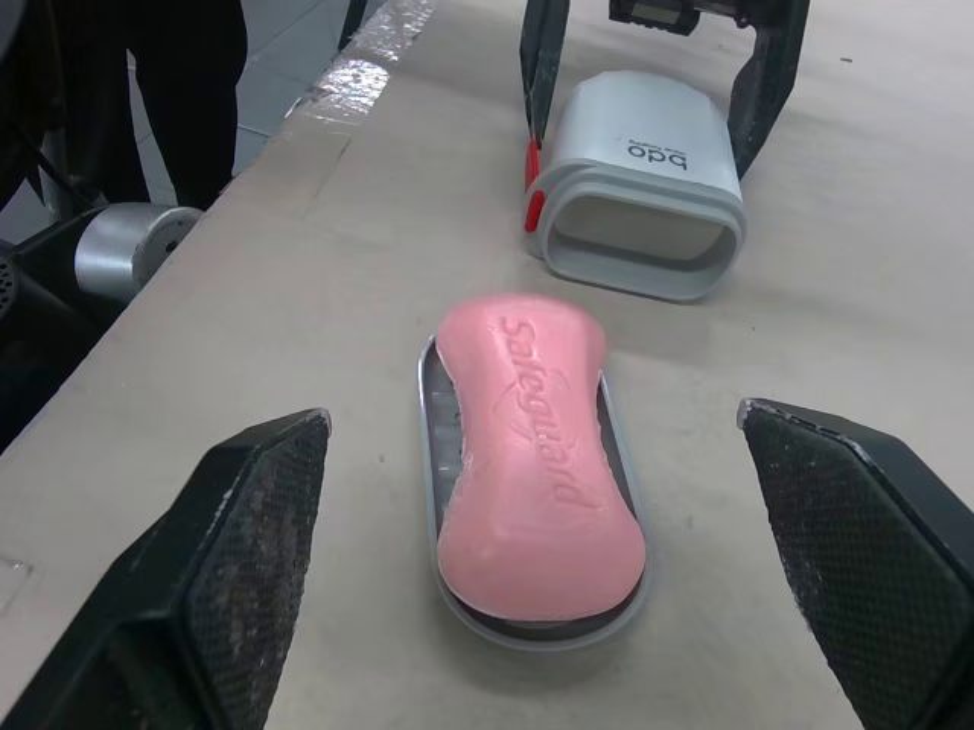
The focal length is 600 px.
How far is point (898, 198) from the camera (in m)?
0.27
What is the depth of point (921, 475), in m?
0.07
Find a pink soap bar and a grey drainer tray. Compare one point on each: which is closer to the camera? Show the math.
Pink soap bar: at (542, 543), depth ~ 12.8 cm
Grey drainer tray: at (442, 432), depth ~ 16.8 cm
Compare the depths: 12.8 < 16.8
Answer: pink soap bar
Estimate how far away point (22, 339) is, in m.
0.26
